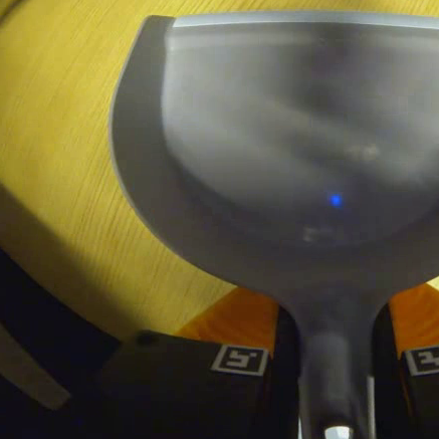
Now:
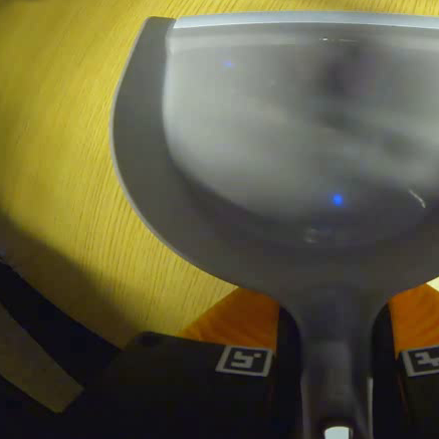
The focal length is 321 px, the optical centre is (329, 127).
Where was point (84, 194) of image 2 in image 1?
[88, 166]
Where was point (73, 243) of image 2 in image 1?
[68, 218]
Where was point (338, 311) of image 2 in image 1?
on the gripper
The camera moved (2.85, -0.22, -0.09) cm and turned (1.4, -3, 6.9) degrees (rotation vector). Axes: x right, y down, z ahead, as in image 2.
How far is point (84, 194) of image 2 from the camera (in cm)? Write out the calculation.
In image 1: (88, 166)
Lens distortion: too large to triangulate
Depth by eye ≈ 17.6 cm
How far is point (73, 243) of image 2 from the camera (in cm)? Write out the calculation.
In image 1: (68, 218)
Lens distortion: too large to triangulate
Depth by eye ≈ 16.8 cm
